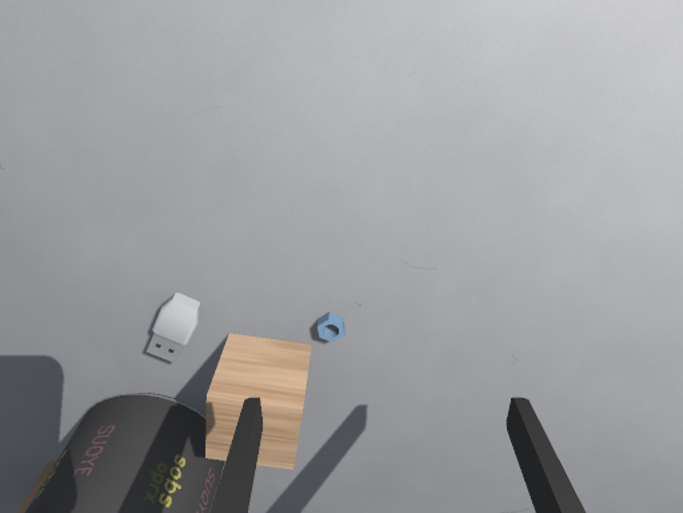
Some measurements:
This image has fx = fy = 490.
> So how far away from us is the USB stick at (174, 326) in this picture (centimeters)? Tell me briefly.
Relative to the camera, the USB stick at (174, 326) sits at a depth of 18.6 cm.
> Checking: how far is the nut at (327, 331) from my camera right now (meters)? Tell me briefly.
Measured from the camera, the nut at (327, 331) is 0.190 m away.
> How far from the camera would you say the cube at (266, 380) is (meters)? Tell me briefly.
The depth of the cube at (266, 380) is 0.177 m.
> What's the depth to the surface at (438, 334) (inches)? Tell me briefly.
The distance from the camera to the surface at (438, 334) is 7.6 in.
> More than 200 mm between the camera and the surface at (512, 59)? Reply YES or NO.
NO
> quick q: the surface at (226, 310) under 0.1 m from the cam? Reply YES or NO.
NO
